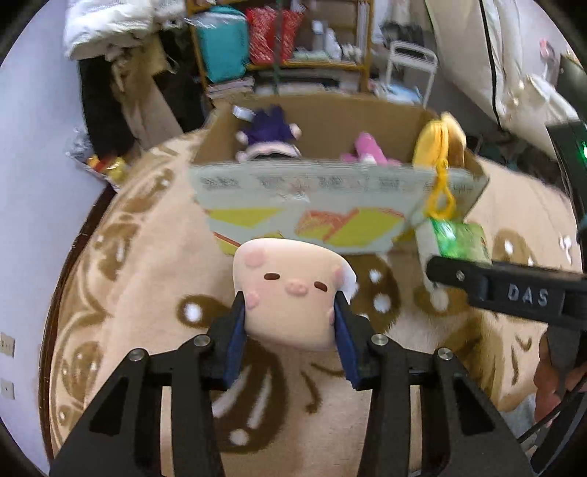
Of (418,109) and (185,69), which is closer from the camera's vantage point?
(418,109)

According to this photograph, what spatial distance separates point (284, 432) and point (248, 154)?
11.25 inches

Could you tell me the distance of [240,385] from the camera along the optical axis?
16.6 cm

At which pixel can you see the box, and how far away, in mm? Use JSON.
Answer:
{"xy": [312, 206], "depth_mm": 173}

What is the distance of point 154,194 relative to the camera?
1.003 feet

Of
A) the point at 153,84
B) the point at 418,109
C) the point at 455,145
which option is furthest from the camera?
the point at 153,84

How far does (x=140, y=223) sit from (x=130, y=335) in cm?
16.2

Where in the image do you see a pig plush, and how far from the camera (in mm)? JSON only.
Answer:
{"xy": [290, 290], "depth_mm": 106}

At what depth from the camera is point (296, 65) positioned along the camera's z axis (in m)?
0.719

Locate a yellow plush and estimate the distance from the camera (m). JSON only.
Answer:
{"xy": [442, 141], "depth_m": 0.147}

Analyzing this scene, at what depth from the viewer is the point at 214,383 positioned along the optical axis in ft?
0.200

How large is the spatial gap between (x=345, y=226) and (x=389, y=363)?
14.4 centimetres

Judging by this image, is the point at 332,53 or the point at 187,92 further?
the point at 187,92

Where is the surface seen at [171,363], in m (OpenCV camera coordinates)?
(-0.043, 0.045, 0.065)

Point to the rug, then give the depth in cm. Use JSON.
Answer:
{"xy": [147, 257], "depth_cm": 23.6}

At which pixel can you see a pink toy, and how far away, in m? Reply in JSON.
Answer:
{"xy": [367, 149], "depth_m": 0.243}

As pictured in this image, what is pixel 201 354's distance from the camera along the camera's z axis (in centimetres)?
6.7

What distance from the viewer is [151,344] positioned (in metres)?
0.178

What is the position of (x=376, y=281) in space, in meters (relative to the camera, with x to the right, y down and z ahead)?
(0.088, 0.043, 0.216)

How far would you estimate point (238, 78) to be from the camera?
0.739 m

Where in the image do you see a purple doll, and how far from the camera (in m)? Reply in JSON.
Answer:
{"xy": [270, 138], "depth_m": 0.233}

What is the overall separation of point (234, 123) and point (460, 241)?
26.1cm

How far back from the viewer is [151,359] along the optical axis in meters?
0.065
